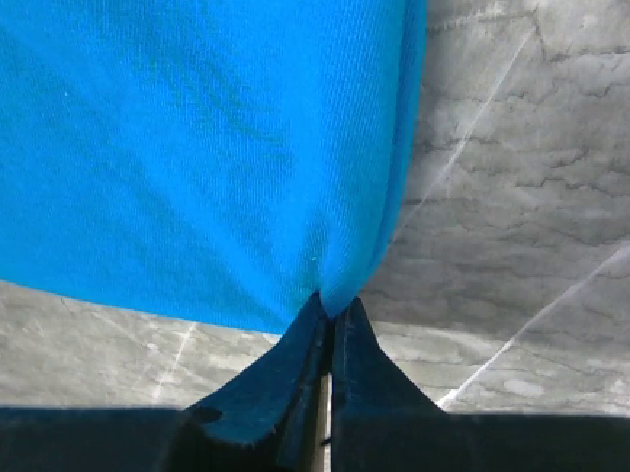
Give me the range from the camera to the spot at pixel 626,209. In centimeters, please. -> 10.5 centimeters.
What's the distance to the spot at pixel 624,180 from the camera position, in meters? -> 0.102 meters.
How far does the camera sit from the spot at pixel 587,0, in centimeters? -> 8.5 centimeters.
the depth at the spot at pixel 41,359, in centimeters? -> 24.0 centimeters.
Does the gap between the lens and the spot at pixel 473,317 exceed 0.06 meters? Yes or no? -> Yes.
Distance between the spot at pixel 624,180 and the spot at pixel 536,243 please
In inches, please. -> 0.9 inches.
